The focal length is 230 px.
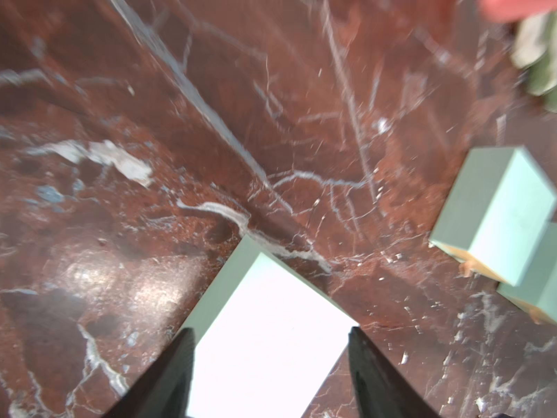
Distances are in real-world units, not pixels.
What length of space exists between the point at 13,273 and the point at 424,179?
0.956 feet

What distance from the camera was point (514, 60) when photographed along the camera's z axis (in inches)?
9.14

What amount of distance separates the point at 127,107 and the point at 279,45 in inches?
3.81

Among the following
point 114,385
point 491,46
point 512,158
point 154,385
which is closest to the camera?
point 154,385

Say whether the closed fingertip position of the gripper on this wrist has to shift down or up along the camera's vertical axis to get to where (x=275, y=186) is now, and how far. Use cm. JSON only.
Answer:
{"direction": "up", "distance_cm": 6.5}

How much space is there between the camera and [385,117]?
189mm

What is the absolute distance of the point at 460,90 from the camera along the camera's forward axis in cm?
21.5

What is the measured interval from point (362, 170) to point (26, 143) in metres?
0.206

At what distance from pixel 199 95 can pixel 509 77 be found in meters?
0.298

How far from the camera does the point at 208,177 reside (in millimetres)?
144

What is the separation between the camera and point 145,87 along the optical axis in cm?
12.4

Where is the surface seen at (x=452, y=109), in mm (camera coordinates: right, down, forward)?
(156, -83, 216)

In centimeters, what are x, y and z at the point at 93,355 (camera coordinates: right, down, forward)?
(-11.0, 8.1, 13.5)

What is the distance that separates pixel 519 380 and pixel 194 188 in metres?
0.523

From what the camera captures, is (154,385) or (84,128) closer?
(154,385)

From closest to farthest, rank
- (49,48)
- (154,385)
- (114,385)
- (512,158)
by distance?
(154,385), (49,48), (114,385), (512,158)

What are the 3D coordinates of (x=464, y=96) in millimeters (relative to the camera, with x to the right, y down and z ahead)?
(169, -96, 219)

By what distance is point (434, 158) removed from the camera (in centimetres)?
21.7

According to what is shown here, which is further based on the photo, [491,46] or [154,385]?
[491,46]

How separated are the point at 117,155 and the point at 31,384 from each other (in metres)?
0.129

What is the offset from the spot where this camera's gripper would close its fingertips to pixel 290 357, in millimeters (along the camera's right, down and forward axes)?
(11, 35, 48)

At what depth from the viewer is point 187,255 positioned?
147 millimetres

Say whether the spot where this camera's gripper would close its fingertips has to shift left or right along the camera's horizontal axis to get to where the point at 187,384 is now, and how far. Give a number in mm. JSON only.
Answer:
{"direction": "left", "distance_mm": 31}

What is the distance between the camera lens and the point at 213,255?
0.154 meters

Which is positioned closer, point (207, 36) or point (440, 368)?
point (207, 36)

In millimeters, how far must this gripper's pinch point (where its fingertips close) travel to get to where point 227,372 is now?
54

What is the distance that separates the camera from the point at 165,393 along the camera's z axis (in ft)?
0.230
